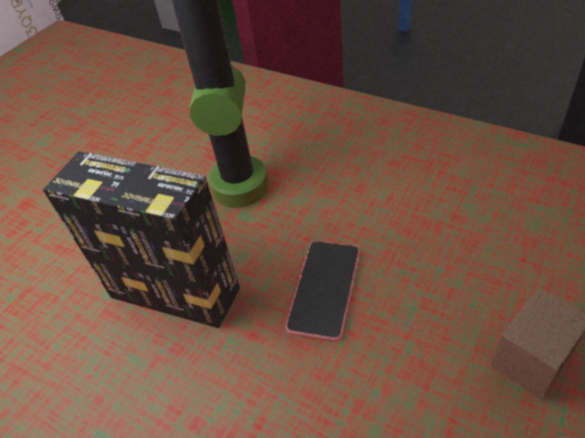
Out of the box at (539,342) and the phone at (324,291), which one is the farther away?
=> the phone
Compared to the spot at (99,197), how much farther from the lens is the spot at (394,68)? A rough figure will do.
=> 196 centimeters
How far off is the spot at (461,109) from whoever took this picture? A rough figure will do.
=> 225 centimeters
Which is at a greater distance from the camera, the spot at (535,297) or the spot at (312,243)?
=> the spot at (312,243)
